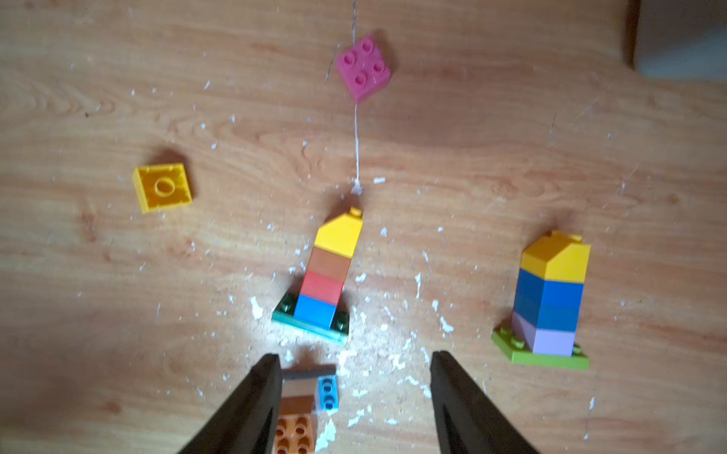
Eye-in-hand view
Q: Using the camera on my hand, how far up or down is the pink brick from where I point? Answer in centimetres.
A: 9.9 centimeters up
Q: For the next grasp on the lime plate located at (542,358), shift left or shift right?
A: right
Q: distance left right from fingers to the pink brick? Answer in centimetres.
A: 0.5 centimeters to the right
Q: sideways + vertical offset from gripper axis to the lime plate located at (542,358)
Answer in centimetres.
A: 15.2 centimeters to the right / 10.0 centimeters down
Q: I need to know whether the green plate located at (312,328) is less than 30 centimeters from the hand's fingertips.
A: yep
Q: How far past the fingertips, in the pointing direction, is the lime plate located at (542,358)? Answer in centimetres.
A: approximately 7.9 centimeters
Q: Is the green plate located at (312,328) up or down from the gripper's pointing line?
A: down
